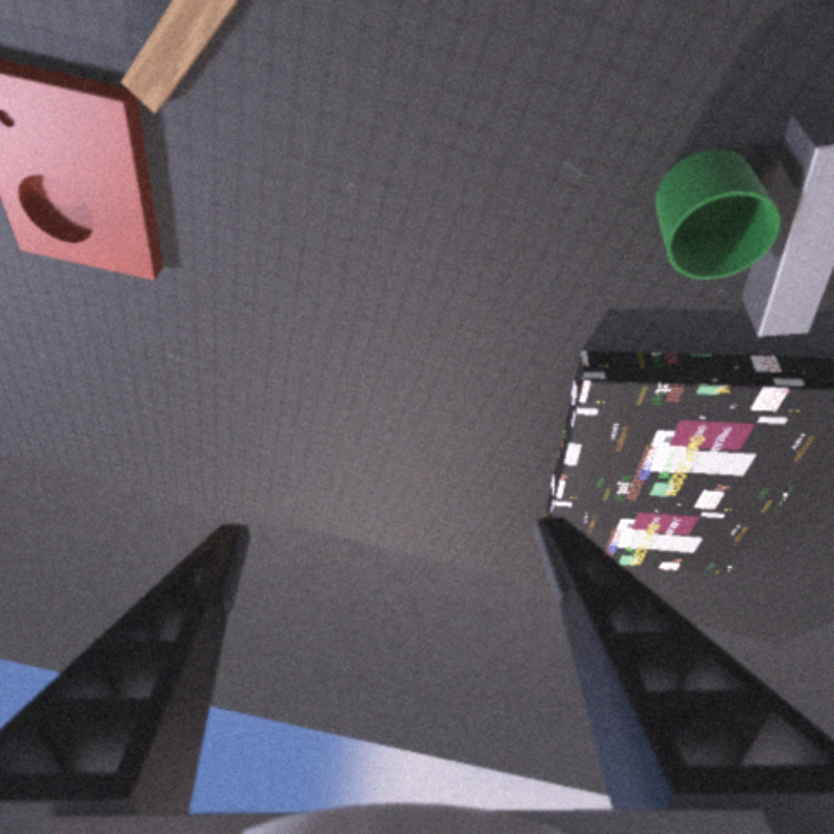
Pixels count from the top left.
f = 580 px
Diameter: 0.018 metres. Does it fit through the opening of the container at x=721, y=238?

Yes

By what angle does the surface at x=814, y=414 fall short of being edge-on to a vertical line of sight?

About 90 deg

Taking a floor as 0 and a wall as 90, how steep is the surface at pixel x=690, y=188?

About 89 deg

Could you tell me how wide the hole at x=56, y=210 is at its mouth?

About 0.036 metres

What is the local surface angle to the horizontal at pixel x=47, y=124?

About 0 deg

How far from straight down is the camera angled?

About 49 deg

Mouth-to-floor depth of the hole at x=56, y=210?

About 0.011 metres

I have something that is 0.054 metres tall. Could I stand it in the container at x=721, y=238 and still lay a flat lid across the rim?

No

